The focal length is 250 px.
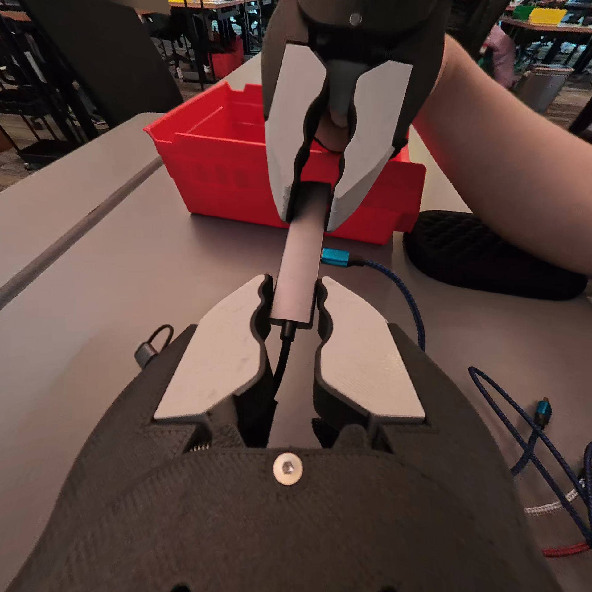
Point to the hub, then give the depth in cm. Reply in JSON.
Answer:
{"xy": [299, 272], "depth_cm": 12.9}

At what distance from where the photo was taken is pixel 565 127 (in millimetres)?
2763

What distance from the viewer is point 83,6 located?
60.7 centimetres

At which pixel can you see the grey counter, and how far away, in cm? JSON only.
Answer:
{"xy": [112, 272], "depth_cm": 26.7}

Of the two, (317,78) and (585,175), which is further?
(585,175)

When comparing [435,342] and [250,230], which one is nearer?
[435,342]

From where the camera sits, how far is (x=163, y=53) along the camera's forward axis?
378.7 centimetres

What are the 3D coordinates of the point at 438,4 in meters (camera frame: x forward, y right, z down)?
(0.125, 0.072, -0.147)

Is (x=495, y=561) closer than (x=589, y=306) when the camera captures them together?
Yes

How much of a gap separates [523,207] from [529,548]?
0.29 meters

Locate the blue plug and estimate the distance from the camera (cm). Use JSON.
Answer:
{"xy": [335, 257], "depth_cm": 13.6}

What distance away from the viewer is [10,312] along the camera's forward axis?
0.757ft

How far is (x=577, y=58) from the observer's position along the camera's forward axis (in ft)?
12.32

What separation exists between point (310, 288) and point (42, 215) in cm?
40.6

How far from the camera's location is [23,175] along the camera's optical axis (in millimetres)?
1776

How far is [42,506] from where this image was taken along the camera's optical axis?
147 millimetres

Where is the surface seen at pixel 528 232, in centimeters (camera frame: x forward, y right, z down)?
(24.5, 22.9, -6.3)

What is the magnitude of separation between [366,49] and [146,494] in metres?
0.21

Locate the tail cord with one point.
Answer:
(283, 355)

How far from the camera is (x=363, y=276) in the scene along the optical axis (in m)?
0.28

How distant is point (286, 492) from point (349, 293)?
0.08m
